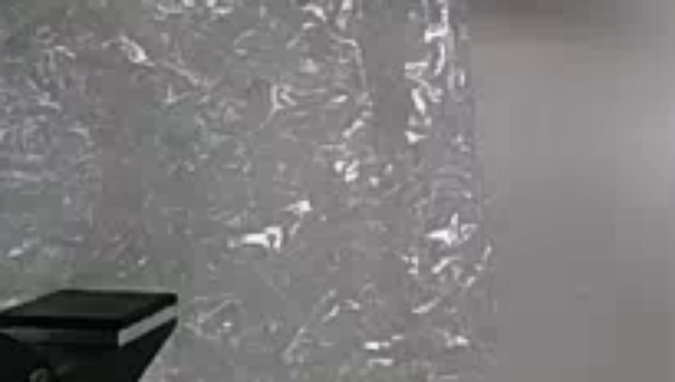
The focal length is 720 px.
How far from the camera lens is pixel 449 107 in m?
0.209

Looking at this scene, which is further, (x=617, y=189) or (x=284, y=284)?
(x=617, y=189)

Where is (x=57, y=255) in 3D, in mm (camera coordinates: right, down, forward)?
(-59, 13, 171)

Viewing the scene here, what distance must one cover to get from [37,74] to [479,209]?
0.117 m

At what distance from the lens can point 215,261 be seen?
18.2 centimetres

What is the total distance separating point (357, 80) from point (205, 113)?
0.043 metres

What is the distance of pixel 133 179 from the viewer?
17.8 cm

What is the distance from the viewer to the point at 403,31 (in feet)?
0.687

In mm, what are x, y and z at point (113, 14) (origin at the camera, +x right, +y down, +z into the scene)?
(-52, -42, 180)

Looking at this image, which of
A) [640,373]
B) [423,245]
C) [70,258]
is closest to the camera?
[70,258]

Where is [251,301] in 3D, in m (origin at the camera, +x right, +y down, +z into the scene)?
(-0.019, 0.026, 0.184)

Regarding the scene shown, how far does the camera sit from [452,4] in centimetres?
21.5

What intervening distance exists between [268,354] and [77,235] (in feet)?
0.168

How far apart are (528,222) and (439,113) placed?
49mm

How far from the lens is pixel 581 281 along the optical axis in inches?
9.01

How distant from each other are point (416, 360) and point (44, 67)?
115mm

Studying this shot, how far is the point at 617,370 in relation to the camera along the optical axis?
22.7 centimetres

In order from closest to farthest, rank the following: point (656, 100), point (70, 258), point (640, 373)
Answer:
point (70, 258), point (640, 373), point (656, 100)

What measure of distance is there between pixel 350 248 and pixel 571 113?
0.333 ft

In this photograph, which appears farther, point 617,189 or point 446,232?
point 617,189

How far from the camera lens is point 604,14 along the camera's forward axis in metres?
0.263

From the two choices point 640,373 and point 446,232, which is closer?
point 446,232

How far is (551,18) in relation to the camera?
0.251 meters
